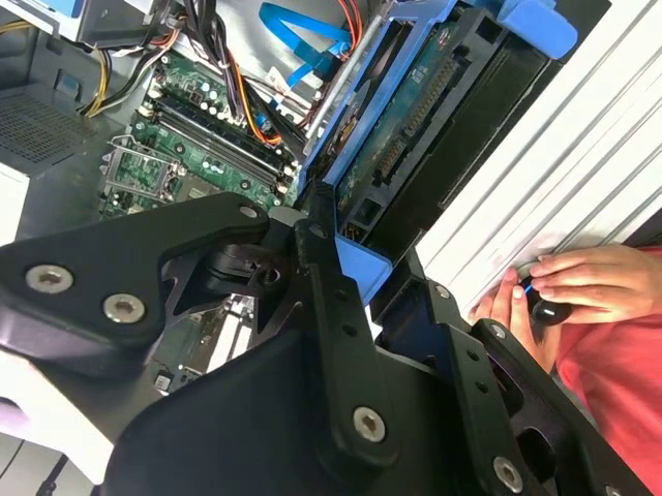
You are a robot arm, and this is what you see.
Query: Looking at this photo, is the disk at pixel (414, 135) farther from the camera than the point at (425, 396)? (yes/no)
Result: Yes.
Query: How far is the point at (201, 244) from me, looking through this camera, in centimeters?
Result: Depth: 9.0 cm.
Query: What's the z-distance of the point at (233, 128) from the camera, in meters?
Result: 0.401 m.
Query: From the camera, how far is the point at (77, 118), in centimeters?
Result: I'd say 38.6 cm.
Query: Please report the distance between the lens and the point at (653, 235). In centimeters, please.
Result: Looks like 52.8 cm.
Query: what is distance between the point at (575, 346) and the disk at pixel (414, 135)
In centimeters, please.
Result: My estimate is 76.1 cm.
